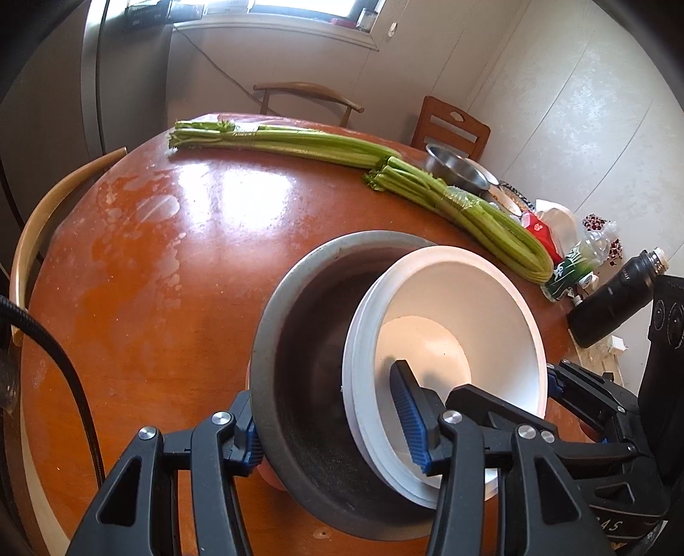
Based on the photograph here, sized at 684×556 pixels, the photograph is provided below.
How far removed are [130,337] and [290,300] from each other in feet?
0.599

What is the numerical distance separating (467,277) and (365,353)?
0.070 m

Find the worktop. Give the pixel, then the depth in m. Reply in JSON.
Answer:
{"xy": [180, 265], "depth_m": 0.227}

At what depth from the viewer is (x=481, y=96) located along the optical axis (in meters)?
0.956

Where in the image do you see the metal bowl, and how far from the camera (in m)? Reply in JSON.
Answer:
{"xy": [308, 355], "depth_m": 0.111}

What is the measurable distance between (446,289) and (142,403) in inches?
8.95

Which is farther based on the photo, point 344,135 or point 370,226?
point 344,135

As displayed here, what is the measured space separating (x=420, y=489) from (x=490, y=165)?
1421 millimetres

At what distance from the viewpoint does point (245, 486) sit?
14.7 centimetres

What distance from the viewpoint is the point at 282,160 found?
38.2 cm

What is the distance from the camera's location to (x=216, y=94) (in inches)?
31.74

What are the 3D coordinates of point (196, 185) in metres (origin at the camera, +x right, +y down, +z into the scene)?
(-0.195, -0.154, 0.295)

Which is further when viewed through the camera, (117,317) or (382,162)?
(382,162)

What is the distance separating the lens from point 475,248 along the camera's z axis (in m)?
0.416

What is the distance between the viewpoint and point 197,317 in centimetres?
20.7

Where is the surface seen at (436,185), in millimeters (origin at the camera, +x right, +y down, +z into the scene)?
(164, -193, 396)

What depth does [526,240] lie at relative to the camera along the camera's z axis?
39.3 cm

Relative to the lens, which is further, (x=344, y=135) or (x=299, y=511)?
(x=344, y=135)

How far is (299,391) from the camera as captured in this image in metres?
0.103
